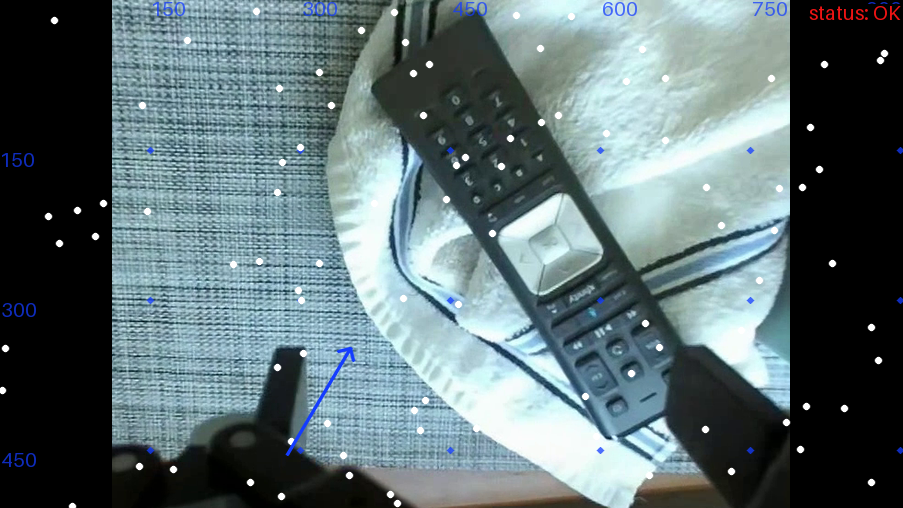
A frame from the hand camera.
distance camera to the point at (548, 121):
29 cm.
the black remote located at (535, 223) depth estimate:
28 cm.
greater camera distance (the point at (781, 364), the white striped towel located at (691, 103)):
The point at (781, 364).
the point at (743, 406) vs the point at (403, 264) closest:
The point at (743, 406).
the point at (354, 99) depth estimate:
28 cm.
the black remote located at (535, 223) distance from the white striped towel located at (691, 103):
8 cm.
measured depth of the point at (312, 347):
33 cm.
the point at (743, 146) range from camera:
30 cm.
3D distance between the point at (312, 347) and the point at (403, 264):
7 cm.
